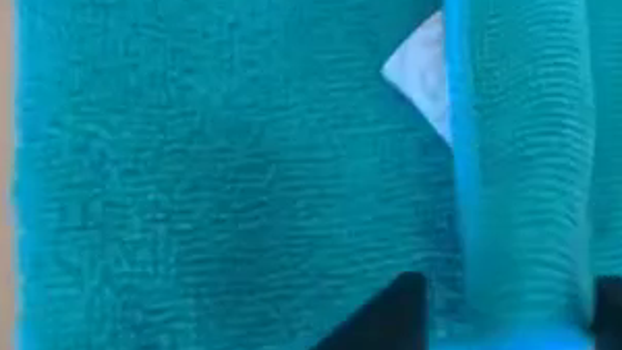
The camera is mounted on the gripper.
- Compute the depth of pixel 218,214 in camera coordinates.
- 0.128 meters
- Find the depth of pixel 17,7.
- 0.146 meters
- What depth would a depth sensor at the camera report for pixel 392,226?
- 0.124 meters
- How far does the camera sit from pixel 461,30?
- 0.123 meters
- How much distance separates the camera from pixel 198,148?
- 0.132 meters
